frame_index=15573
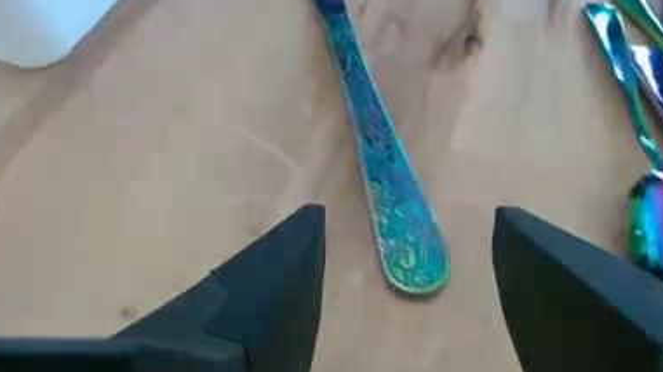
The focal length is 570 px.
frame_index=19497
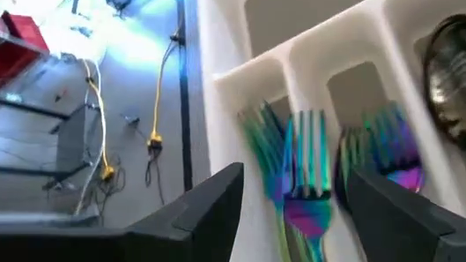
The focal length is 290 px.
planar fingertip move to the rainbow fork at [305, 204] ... 0.010 m to the right and 0.041 m down
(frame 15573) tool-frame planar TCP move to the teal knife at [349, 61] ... 0.009 m to the left and 0.010 m up
